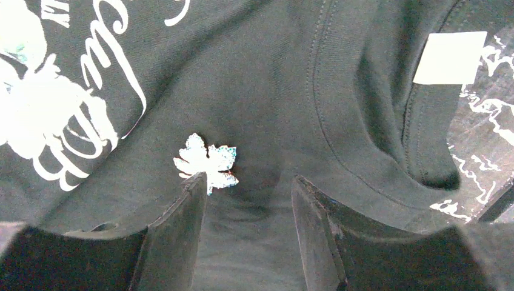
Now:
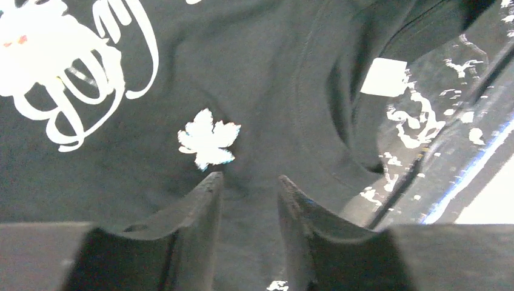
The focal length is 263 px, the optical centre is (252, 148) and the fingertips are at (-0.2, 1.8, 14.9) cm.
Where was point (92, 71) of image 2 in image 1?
[83, 127]
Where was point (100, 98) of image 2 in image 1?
[97, 152]
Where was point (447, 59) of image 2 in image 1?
out of view
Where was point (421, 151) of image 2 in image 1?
out of view
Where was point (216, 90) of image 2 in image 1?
[209, 111]
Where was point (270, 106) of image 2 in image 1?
[280, 118]
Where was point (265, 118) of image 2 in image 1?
[275, 133]
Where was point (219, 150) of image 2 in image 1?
[219, 174]
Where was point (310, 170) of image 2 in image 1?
[347, 186]
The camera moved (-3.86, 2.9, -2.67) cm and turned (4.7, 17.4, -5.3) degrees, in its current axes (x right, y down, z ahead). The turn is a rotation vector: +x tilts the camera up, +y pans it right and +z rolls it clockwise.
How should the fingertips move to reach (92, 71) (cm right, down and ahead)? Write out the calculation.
Same point in image 1: (83, 127)
Lens distortion: small
Without the rotation = (83, 127) rotated by (-4.7, -17.4, 5.3) degrees = (-58, 121)
Parallax in x = -58 - 92 = -150 px
Pixels from centre = -58 - 252 = -310 px
Depth = (focal length × move right - pixels from centre × move ahead) / parallax = (263 × (-3.86) - (-310) × (-2.67)) / (-150) = (-1015.18 - 827.7) / (-150) = -1842.88 / (-150) = 12.3 cm
Right of the camera = (x - centre x) × depth / focal length = (92 - 252) × 12.3 / 263 = -7.5 cm
Down from the camera = (y - centre y) × depth / focal length = (71 - 148) × 12.3 / 263 = -3.6 cm
From the fingertips = (right, down, depth) - fingertips = (-7.5, -3.6, 12.3) - (-0.2, 1.8, 14.9) = (-7.3, -5.4, -2.6) cm
Between the fingers? no
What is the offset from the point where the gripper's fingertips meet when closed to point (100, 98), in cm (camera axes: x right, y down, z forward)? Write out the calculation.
Same point in image 1: (97, 152)
Lens distortion: small
Without the rotation = (97, 152) rotated by (-4.7, -17.4, 5.3) degrees = (-41, 155)
Parallax in x = -41 - 100 = -141 px
Pixels from centre = -41 - 252 = -293 px
Depth = (focal length × move right - pixels from centre × move ahead) / parallax = (263 × (-3.86) - (-293) × (-2.67)) / (-141) = (-1015.18 - 782.31) / (-141) = -1797.49 / (-141) = 12.7 cm
Right of the camera = (x - centre x) × depth / focal length = (100 - 252) × 12.7 / 263 = -7.3 cm
Down from the camera = (y - centre y) × depth / focal length = (98 - 148) × 12.7 / 263 = -2.4 cm
From the fingertips = (right, down, depth) - fingertips = (-7.3, -2.4, 12.7) - (-0.2, 1.8, 14.9) = (-7.1, -4.2, -2.2) cm
Between the fingers? no
